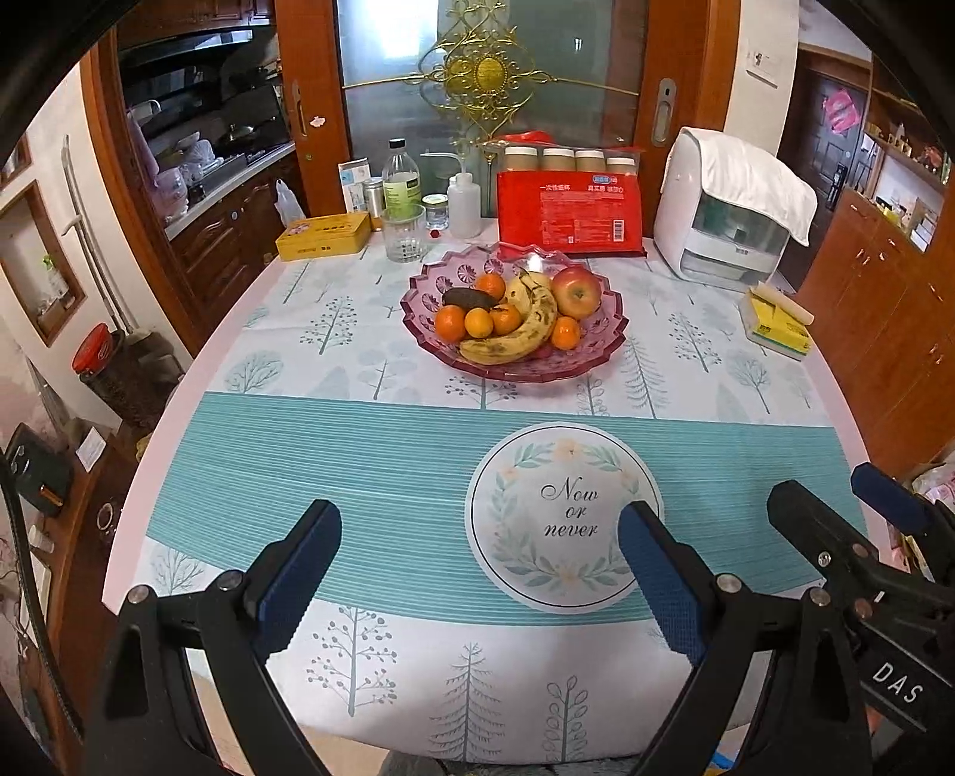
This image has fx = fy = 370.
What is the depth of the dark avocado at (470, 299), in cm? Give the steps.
Actual span ≈ 6.9 cm
Endpoints: (441, 299), (495, 299)
Span in pixels = 495 - 441 = 54 px
Distance from the camera = focal length * actual span / span in pixels = 370 * 6.9 / 54 = 47.3 cm
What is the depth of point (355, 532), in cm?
32.5
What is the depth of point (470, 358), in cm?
41.6
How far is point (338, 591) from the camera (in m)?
0.288
